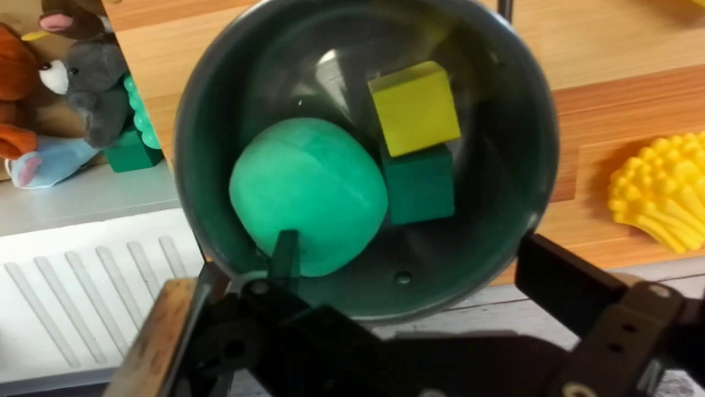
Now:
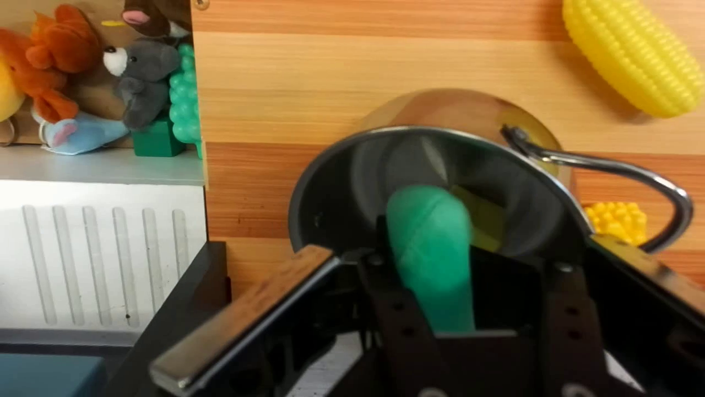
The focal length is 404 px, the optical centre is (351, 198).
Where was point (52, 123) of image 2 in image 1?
[14, 159]
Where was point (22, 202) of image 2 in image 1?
[2, 261]
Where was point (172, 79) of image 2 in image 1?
[126, 82]
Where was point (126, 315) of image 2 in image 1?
hidden
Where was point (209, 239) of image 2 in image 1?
[207, 260]
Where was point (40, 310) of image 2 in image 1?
[60, 356]
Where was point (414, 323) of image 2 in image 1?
on the gripper
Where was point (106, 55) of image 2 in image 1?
[42, 74]
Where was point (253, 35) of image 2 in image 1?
[186, 20]
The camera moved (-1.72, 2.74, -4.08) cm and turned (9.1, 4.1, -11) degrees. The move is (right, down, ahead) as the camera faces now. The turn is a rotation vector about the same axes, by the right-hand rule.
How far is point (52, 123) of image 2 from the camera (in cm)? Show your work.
Same point in image 1: (14, 159)
Lens distortion: small
Without the rotation = (14, 159) rotated by (-9.1, -4.1, 11) degrees = (-24, 153)
Shift in x = -24 − 52 = -76 px
Pixels from centre = -24 − 351 = -375 px
Depth = (focal length × move right − pixels from centre × move ahead) / shift = (404 × (-1.72) − (-375) × (-4.08)) / (-76) = (-694.88 − 1530) / (-76) = -2224.88 / (-76) = 29.3 cm
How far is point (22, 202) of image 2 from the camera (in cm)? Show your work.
Same point in image 1: (2, 261)
Lens distortion: small
Without the rotation = (2, 261) rotated by (-9.1, -4.1, 11) degrees = (-75, 257)
Shift in x = -75 − 22 = -97 px
Pixels from centre = -75 − 351 = -426 px
Depth = (focal length × move right − pixels from centre × move ahead) / shift = (404 × (-1.72) − (-426) × (-4.08)) / (-97) = (-694.88 − 1738.08) / (-97) = -2432.96 / (-97) = 25.1 cm
